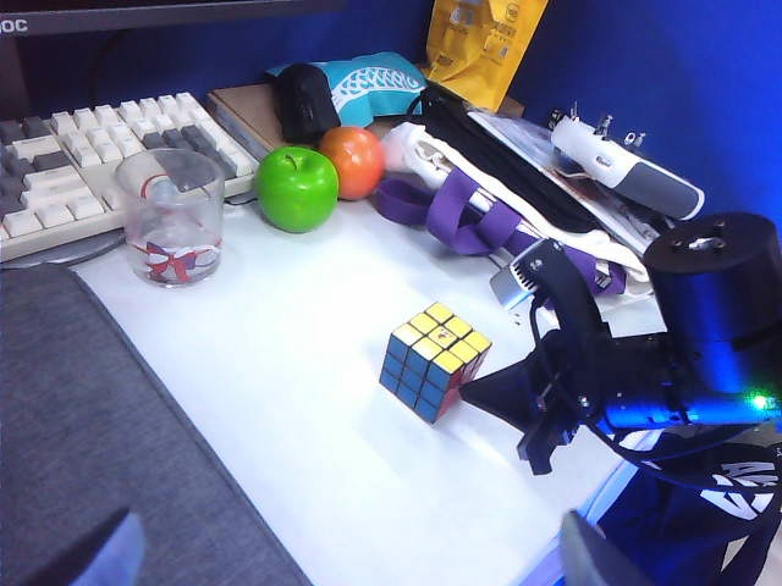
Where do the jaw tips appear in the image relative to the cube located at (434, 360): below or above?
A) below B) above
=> A)
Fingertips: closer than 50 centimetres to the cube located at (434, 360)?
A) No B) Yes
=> B)
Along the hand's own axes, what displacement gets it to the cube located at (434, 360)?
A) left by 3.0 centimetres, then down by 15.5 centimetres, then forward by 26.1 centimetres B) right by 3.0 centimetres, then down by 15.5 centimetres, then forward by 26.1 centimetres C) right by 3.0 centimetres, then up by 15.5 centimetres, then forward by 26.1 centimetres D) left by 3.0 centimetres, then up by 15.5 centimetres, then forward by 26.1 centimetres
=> B)
